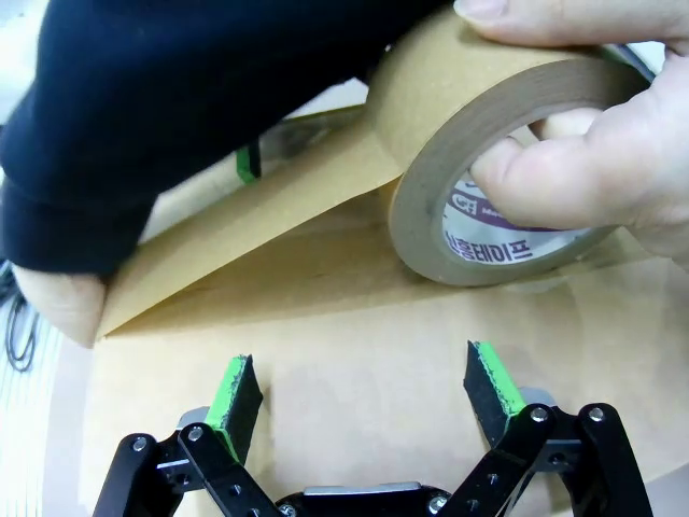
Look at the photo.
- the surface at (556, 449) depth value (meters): 0.12
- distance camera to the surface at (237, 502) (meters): 0.10
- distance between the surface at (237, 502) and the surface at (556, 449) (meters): 0.11
